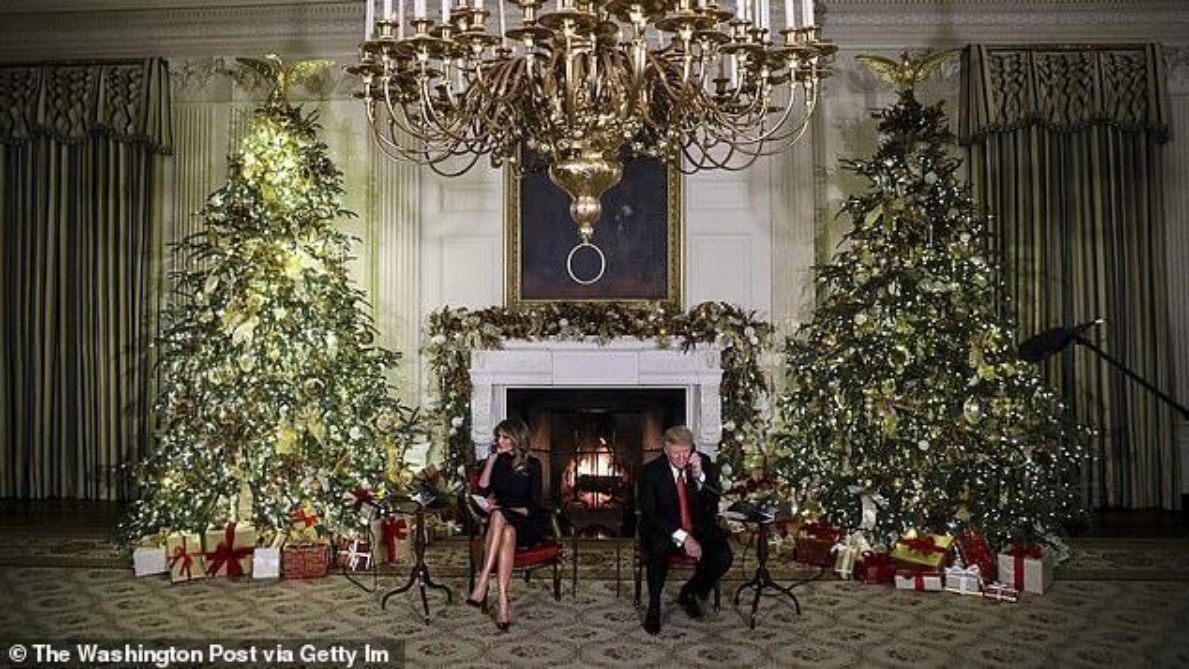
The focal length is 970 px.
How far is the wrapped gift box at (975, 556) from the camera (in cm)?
594.3
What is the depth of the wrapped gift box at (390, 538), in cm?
666.8
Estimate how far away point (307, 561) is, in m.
6.172
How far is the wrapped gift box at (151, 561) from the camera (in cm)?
616.0
